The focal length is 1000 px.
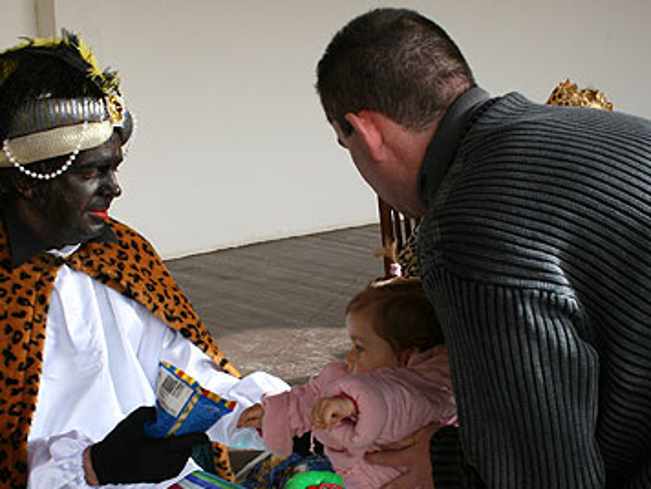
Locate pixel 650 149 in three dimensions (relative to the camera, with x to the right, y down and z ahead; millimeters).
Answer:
(430, -126, 1332)

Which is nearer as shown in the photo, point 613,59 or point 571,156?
point 571,156

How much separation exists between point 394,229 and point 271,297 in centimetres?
250

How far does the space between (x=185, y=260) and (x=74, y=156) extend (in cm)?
600

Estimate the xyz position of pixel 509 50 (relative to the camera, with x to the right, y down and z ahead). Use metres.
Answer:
(1.89, -1.99, 10.35)

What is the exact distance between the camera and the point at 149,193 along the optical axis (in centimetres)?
796

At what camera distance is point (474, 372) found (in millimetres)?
1291

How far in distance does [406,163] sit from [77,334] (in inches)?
41.1

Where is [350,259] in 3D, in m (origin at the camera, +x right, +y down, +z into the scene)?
(0.20, 0.12, 8.10)

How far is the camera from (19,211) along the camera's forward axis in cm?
229

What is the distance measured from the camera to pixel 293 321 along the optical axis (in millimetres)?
6222

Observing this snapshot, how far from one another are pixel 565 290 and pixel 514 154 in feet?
0.64

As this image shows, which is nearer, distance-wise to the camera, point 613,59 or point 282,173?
point 282,173

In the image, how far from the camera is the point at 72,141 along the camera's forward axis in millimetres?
2240

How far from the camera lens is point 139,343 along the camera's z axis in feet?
7.96

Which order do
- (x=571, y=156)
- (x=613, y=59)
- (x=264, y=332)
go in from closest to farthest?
(x=571, y=156), (x=264, y=332), (x=613, y=59)

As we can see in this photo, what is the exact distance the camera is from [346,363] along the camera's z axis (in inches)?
80.0

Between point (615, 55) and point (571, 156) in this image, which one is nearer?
point (571, 156)

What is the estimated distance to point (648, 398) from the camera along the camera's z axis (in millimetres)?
1312

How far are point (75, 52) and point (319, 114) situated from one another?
6697 mm

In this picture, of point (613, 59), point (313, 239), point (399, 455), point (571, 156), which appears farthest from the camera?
point (613, 59)

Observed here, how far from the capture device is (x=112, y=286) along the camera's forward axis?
234 cm

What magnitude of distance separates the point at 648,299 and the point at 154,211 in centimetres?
700
